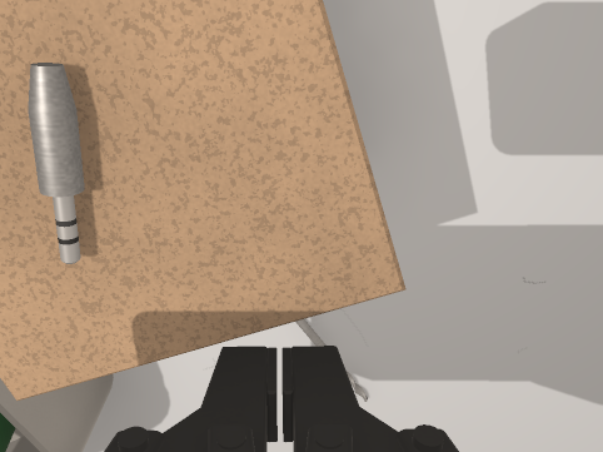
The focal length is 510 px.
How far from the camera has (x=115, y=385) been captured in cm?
21.3

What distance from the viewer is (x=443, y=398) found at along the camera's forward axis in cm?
21.9

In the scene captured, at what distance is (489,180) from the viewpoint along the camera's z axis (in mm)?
182

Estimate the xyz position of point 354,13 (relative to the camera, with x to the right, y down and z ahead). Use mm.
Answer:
(16, -64, 159)

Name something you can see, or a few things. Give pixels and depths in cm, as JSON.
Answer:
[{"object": "box", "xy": [168, 148], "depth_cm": 8.9}, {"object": "plug", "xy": [56, 149], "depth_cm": 8.2}]

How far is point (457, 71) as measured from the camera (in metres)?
0.167

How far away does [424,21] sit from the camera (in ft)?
0.528

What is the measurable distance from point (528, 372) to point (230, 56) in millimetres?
189

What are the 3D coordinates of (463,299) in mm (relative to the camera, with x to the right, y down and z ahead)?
(62, 29, 200)

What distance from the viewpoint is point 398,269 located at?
0.100m

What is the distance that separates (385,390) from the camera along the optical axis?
21.7 cm

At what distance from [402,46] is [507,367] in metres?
0.135

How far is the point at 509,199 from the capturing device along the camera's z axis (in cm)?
18.4
